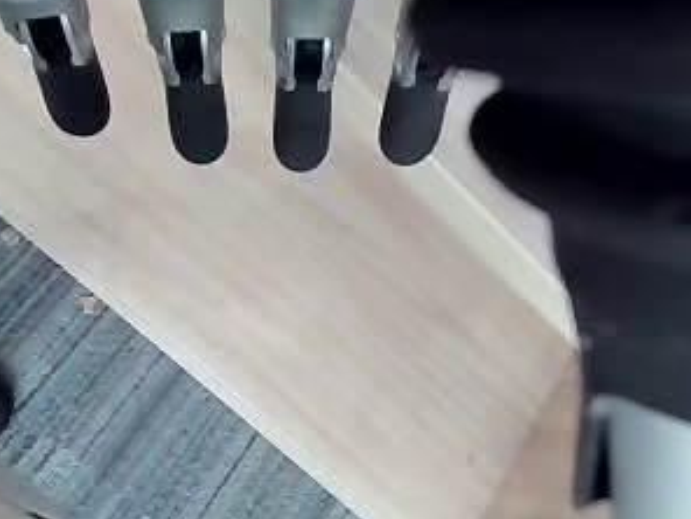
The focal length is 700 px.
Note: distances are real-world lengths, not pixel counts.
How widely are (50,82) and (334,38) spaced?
5.7 centimetres

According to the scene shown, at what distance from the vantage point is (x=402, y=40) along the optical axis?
0.421 feet

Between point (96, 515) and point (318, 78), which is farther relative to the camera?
point (96, 515)

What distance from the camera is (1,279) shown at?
0.571 m

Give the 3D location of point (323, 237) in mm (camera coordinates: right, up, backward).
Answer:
(-21, 20, -632)

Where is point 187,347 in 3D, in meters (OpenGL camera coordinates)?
(-0.135, -0.074, -0.592)

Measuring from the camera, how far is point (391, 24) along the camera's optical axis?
20.1 centimetres

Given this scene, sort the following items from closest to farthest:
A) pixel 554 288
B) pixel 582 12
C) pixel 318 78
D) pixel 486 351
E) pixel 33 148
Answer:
pixel 582 12
pixel 318 78
pixel 554 288
pixel 33 148
pixel 486 351

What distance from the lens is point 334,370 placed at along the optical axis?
2.042 feet

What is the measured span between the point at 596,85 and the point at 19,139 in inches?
21.98

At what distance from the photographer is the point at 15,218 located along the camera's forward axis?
55.7 cm

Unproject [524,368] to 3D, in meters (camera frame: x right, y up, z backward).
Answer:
(0.174, -0.107, -0.713)

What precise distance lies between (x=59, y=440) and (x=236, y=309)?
0.611ft

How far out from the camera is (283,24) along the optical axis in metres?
0.140

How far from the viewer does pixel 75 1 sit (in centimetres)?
12.0

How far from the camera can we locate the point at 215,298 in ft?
1.907

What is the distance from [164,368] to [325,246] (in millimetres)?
182

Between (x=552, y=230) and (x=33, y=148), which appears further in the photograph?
(x=33, y=148)

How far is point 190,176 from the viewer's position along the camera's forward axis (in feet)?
1.919

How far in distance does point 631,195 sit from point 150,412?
24.19 inches

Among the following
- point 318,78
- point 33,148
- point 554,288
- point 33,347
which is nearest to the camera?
point 318,78

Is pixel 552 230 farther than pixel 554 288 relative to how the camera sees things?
No
